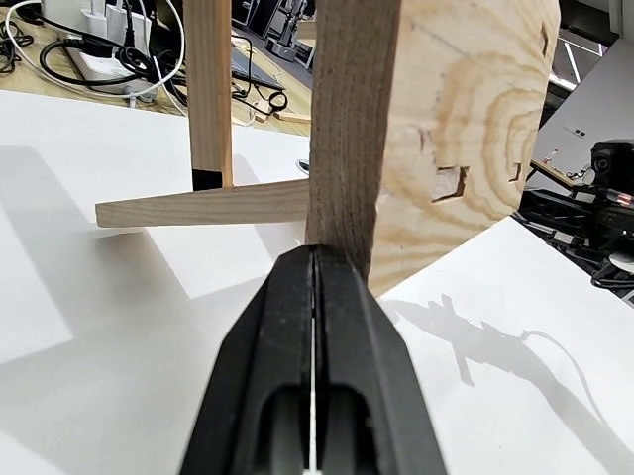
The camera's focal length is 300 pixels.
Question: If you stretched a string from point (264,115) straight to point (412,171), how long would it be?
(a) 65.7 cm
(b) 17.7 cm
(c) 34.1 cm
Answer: a

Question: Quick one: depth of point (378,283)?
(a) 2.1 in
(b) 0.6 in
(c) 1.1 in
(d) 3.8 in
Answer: d

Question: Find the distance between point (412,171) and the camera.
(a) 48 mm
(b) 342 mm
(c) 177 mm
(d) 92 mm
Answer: d

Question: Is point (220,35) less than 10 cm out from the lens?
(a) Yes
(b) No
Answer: b

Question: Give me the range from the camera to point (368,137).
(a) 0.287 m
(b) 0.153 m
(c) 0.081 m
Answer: c

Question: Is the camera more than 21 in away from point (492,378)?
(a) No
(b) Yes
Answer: a

